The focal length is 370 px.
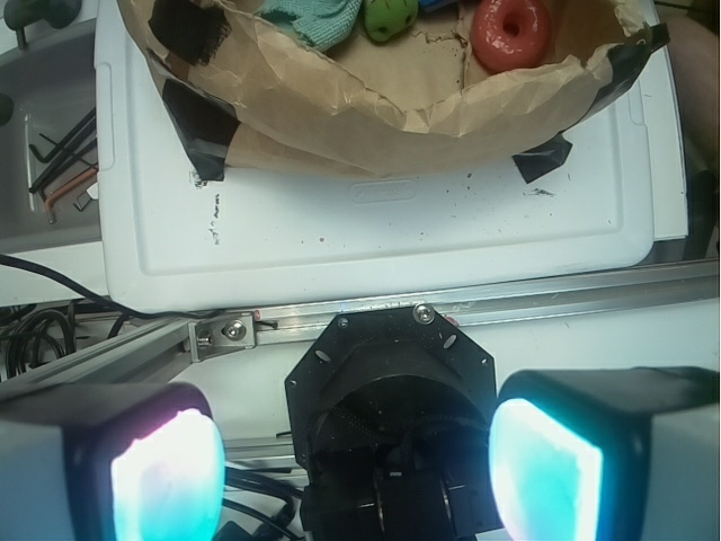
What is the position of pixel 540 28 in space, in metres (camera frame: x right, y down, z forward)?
(0.129, -0.161, 0.227)

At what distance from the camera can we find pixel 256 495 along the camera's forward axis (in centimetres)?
26.7

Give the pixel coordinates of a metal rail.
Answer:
(473, 309)

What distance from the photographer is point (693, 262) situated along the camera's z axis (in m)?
0.265

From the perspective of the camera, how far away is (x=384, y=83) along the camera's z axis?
0.851 feet

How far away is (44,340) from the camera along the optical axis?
0.275 metres

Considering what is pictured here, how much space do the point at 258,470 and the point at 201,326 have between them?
0.113 m

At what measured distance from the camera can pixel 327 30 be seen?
0.246m

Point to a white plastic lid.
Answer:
(371, 236)

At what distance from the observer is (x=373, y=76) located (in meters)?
0.260

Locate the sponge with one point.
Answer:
(442,1)

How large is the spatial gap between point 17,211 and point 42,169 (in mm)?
40

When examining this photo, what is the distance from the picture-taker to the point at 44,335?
272mm

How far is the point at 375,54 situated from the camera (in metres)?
0.260

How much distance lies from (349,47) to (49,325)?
12.20 inches

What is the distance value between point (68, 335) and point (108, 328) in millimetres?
33

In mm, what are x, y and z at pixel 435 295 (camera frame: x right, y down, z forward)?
(67, 15, 269)
